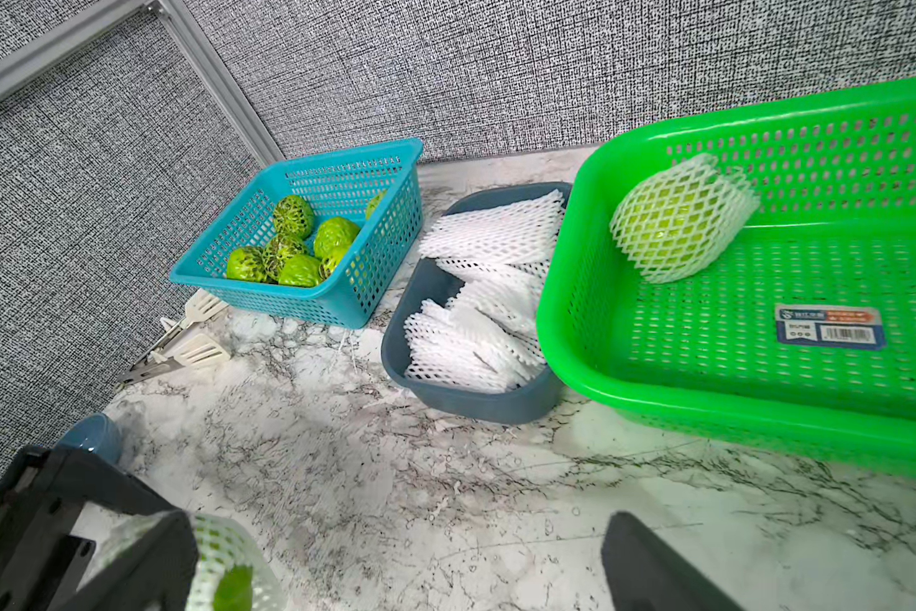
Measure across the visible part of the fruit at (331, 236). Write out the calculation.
True size ≈ 6.6 cm
Edge pixels: (314, 245), (356, 224)
Size in pixels = sqrt((356 - 314)^2 + (245 - 224)^2) = 47 px
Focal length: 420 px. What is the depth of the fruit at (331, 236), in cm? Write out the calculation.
Depth = focal length * true size / size in pixels = 420 * 6.6 / 47 = 59.0 cm
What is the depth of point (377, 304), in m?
0.55
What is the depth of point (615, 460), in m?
0.32
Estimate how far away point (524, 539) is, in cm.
31.1
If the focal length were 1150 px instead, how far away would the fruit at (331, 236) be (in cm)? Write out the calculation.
Depth = focal length * true size / size in pixels = 1150 * 6.6 / 47 = 161.5 cm
